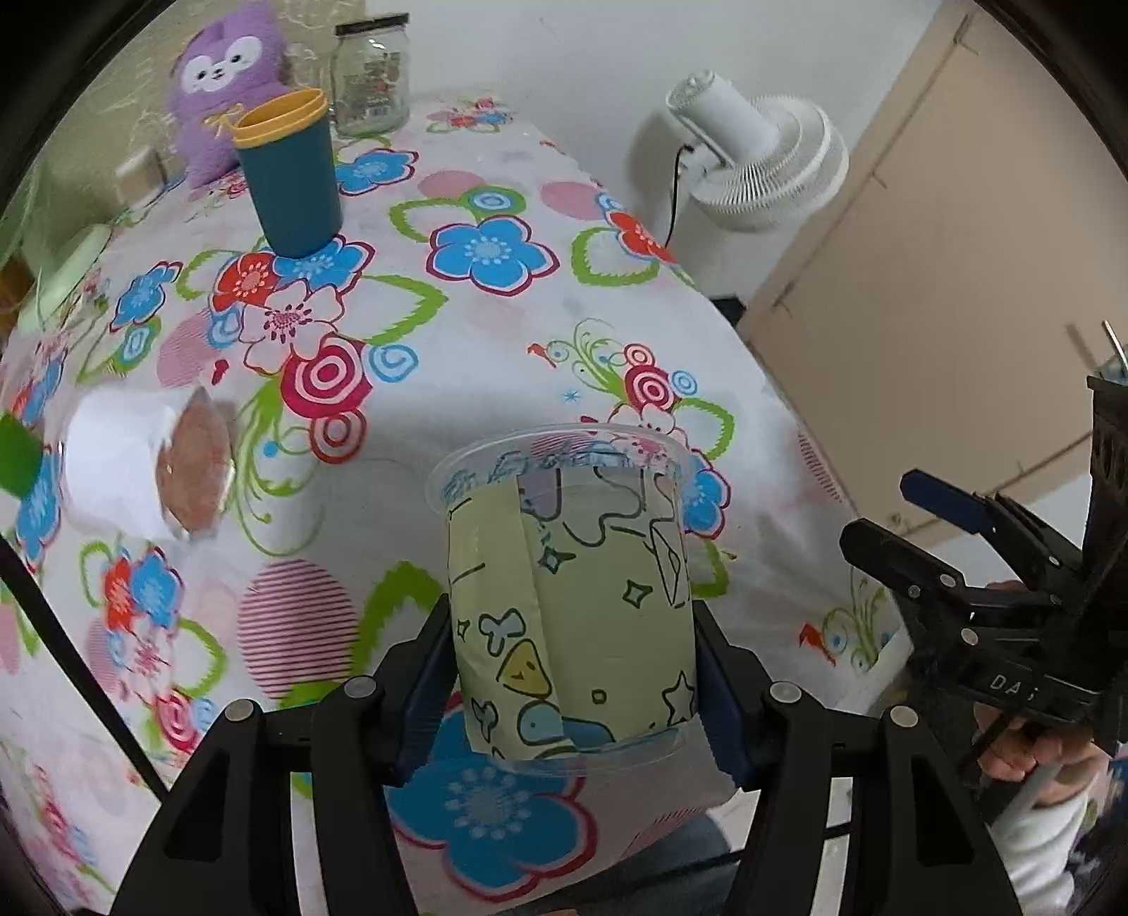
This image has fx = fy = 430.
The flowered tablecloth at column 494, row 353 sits 210 millimeters from the camera.
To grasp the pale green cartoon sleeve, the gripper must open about 53 millimeters.
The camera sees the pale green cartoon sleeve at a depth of 83 millimeters.
